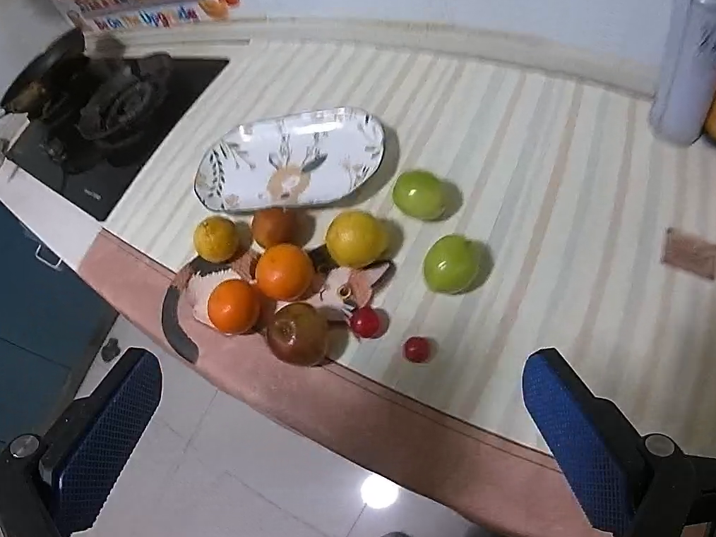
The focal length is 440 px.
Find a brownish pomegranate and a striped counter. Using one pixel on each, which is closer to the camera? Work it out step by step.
Brownish pomegranate: pixel (298, 332), depth ≈ 41.5 cm
Striped counter: pixel (543, 185), depth ≈ 47.3 cm
Comparison: 41.5 < 47.3
Answer: brownish pomegranate
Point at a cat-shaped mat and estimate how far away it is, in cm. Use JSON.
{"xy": [181, 322], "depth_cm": 52.6}
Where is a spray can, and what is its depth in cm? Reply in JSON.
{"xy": [690, 61], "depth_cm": 33.8}
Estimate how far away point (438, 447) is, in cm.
36.6
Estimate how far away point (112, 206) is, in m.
0.691
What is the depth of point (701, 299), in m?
0.343
